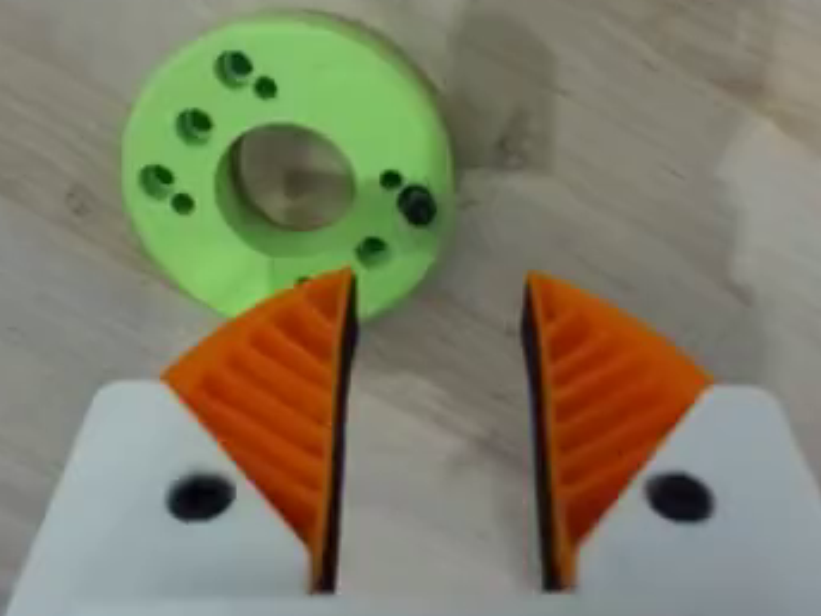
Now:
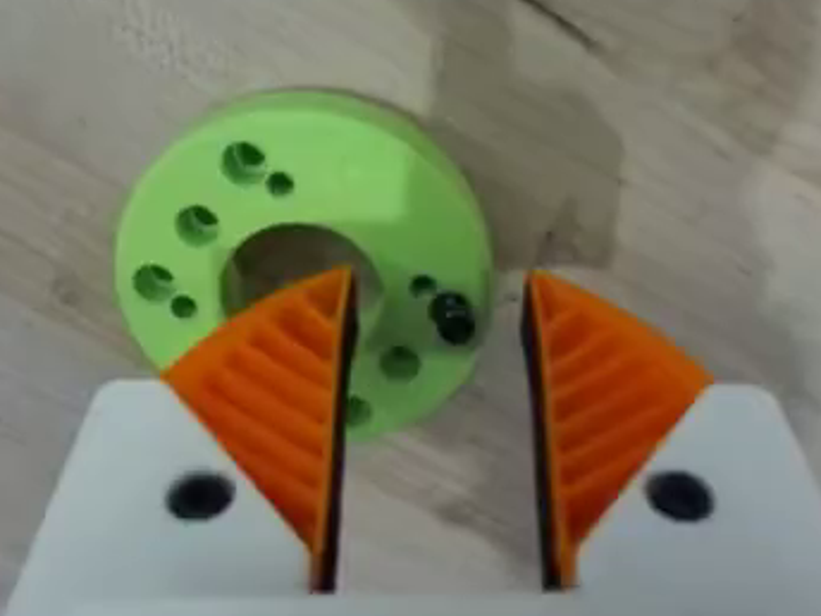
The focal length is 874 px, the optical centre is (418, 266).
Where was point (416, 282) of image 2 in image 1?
[386, 177]
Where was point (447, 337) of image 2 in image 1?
[412, 221]
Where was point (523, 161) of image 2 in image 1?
[477, 74]
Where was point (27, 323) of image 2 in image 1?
[42, 235]
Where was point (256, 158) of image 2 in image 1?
[245, 68]
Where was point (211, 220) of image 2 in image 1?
[206, 124]
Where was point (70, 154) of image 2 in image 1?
[82, 74]
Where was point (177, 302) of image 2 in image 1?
[177, 199]
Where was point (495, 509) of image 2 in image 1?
[469, 409]
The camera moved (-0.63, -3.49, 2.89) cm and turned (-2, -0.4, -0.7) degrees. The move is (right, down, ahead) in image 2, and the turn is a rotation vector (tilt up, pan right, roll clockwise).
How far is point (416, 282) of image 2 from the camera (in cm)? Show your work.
Same point in image 1: (386, 177)
Lens distortion: small
With the camera's turn undone = (386, 177) rotated by (2, 0.4, 0.7) degrees = (393, 146)
Parallax in y = 146 - 282 = -136 px
Pixels from centre = 146 - 266 = -120 px
Depth = (focal length * move down - pixels from centre * move ahead) / parallax = (874 * (-3.49) - (-120) * 2.89) / (-136) = (-3050.26 - (-346.8)) / (-136) = -2703.46 / (-136) = 19.9 cm
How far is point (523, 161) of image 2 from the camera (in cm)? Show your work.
Same point in image 1: (477, 74)
Lens distortion: small
With the camera's turn undone = (477, 74) rotated by (2, 0.4, 0.7) degrees = (486, 42)
Parallax in y = 42 - 161 = -119 px
Pixels from centre = 42 - 266 = -224 px
Depth = (focal length * move down - pixels from centre * move ahead) / parallax = (874 * (-3.49) - (-224) * 2.89) / (-119) = (-3050.26 - (-647.36)) / (-119) = -2402.9 / (-119) = 20.2 cm
